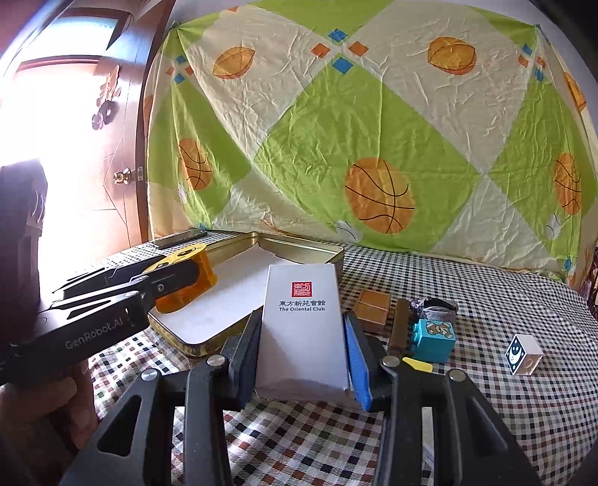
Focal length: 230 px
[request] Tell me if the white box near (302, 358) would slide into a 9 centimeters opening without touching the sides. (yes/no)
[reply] Yes.
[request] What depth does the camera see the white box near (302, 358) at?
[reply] 3.7 inches.
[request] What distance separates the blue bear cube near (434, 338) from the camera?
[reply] 7.1 inches.
